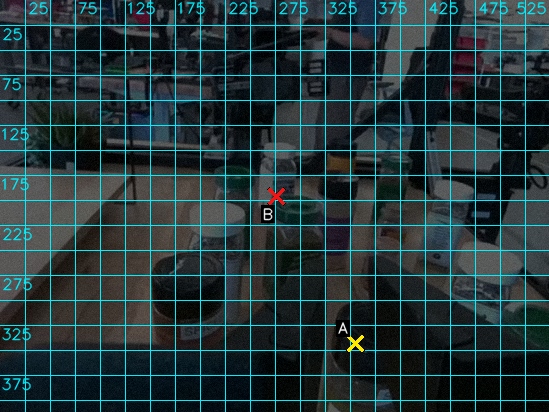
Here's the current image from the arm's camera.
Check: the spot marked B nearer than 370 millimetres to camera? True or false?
False.
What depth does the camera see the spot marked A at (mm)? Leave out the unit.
185
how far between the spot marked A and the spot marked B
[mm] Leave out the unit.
369
